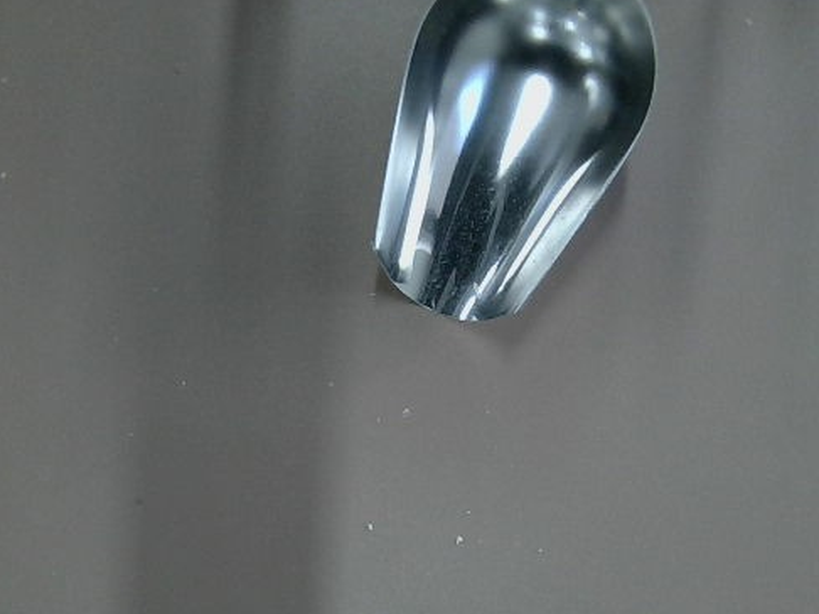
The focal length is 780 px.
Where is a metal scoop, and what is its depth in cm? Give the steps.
Position in the image: (526, 91)
Edge pixels: (394, 128), (618, 170)
Size in pixels = sqrt((618 - 394)^2 + (170 - 128)^2) = 228 px
Actual size ≈ 9.2 cm
Distance from the camera = focal length * actual size / size in pixels = 780 * 9.2 / 228 = 31.5 cm
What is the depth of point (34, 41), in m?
0.345
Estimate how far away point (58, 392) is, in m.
0.352
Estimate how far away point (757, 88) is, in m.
0.339
